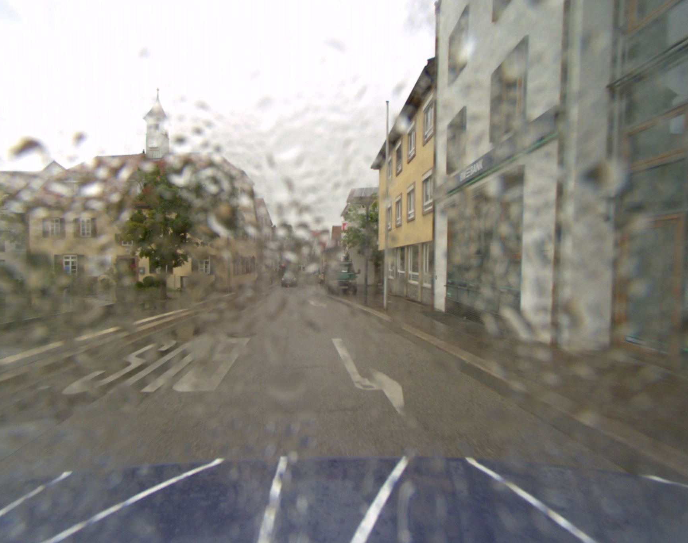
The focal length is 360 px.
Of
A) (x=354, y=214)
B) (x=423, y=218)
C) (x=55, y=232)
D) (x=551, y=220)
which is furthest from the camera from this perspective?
(x=354, y=214)

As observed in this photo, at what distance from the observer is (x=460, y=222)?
41.9 ft

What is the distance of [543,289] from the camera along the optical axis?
790cm

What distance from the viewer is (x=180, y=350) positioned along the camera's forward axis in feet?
25.4

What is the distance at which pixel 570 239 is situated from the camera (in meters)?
7.10

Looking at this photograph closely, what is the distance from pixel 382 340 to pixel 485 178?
5280 mm

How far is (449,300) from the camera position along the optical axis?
13.6m

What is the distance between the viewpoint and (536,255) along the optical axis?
8200 millimetres

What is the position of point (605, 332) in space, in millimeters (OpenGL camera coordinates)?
(4409, -1063, -7140)

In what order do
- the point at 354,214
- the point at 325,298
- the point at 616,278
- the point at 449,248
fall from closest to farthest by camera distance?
the point at 616,278 < the point at 449,248 < the point at 325,298 < the point at 354,214

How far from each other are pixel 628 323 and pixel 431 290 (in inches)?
331

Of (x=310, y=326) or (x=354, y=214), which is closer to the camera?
(x=310, y=326)

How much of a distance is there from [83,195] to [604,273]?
33413mm

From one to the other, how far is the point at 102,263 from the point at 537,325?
29594 millimetres

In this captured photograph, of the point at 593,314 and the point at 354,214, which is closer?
the point at 593,314

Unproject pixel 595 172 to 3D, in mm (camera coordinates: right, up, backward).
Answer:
(4152, 1682, -6978)

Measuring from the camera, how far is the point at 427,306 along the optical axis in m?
16.9

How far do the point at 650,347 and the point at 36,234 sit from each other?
35.8 meters

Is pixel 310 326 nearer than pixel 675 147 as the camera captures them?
No

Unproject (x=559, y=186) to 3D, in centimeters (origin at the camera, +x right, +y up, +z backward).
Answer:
(372, 150, -722)

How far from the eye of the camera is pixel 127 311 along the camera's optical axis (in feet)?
43.7

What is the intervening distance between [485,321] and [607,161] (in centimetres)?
485

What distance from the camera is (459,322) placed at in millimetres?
11921
